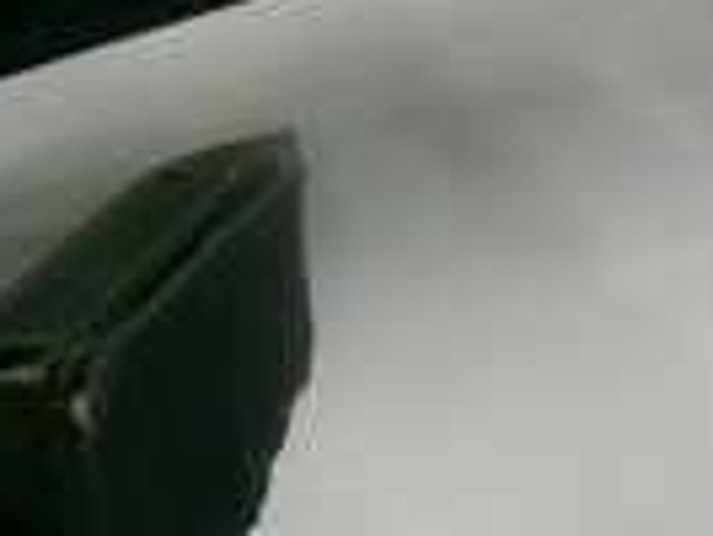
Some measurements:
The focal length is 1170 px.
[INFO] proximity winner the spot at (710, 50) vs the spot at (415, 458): The spot at (415, 458)
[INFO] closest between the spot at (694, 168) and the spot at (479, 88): The spot at (694, 168)
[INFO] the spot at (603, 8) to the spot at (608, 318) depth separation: 15.8 cm
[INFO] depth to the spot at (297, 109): 50.7 cm
